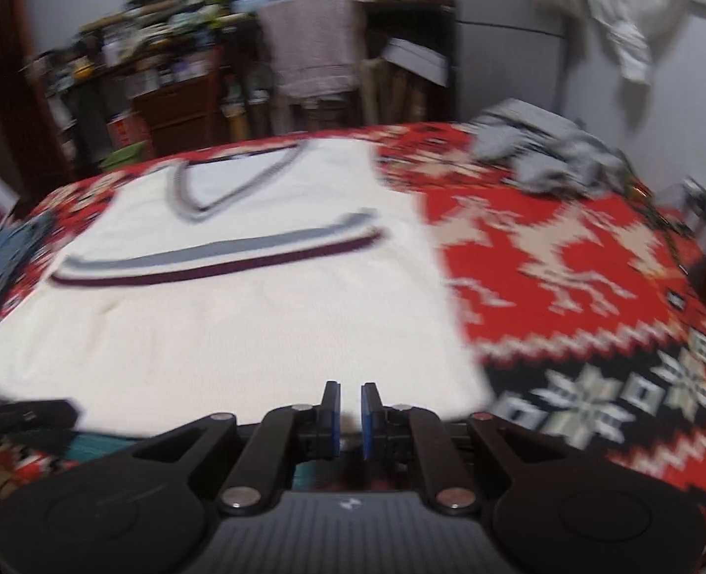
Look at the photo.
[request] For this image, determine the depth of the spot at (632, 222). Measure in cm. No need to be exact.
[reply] 30
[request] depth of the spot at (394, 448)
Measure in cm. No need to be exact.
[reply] 9
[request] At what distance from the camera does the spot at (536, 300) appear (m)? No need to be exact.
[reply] 0.24
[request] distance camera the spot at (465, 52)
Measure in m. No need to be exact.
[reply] 1.27
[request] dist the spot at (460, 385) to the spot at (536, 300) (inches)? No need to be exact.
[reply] 4
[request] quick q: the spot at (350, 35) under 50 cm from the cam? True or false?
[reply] False.
